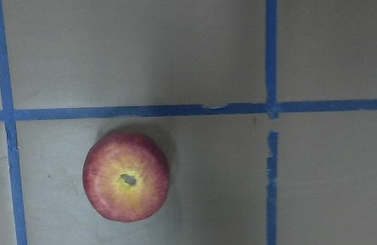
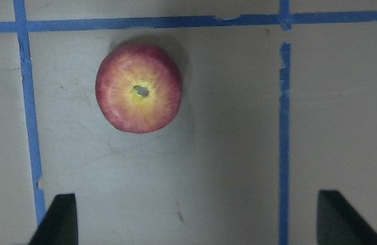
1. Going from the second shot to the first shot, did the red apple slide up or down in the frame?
Down.
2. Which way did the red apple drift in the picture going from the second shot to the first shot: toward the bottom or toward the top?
Toward the bottom.
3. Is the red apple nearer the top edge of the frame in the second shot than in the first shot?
Yes.
